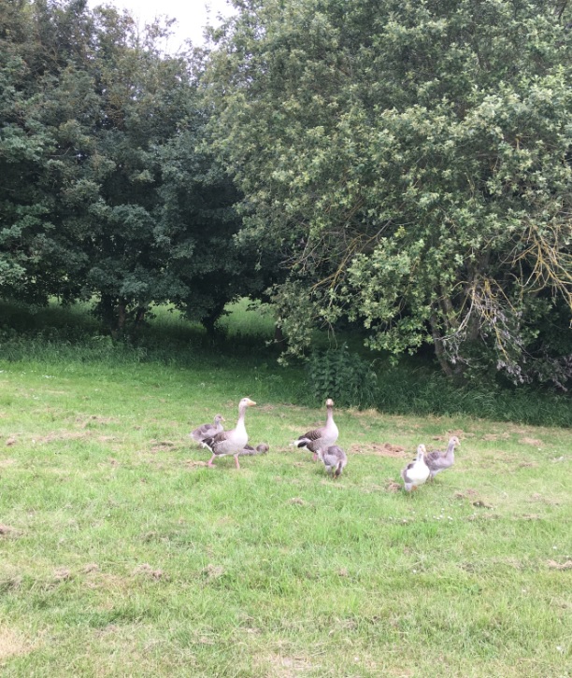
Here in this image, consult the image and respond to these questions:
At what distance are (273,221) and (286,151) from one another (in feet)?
6.37

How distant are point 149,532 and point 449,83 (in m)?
11.1

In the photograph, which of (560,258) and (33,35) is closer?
(560,258)

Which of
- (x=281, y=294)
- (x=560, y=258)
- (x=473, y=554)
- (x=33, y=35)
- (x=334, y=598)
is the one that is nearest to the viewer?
(x=334, y=598)

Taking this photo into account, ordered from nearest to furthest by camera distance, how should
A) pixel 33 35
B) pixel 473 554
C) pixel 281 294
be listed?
pixel 473 554 < pixel 281 294 < pixel 33 35

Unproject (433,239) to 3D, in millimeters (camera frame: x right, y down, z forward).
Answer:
(3172, -2145, 12094)

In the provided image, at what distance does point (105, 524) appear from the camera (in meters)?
6.11

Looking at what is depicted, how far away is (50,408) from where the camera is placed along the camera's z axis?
39.5 ft

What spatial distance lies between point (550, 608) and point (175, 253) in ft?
52.1

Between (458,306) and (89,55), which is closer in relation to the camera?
(458,306)

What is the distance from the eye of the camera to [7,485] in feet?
23.2

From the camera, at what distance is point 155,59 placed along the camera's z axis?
20.0 meters

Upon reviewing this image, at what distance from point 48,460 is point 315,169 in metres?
7.93

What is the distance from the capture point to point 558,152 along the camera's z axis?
10781 mm

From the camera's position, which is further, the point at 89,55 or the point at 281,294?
the point at 89,55

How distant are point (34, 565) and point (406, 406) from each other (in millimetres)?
11405

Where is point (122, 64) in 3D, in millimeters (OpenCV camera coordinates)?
(-5616, -9446, 19328)

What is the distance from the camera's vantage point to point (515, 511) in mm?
7234

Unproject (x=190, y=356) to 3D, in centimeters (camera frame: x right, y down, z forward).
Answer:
(-361, 65, 2112)

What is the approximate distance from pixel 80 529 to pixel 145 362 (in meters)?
14.0

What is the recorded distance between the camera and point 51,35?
62.2 ft

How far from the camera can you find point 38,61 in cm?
1898

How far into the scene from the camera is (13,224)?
1747cm
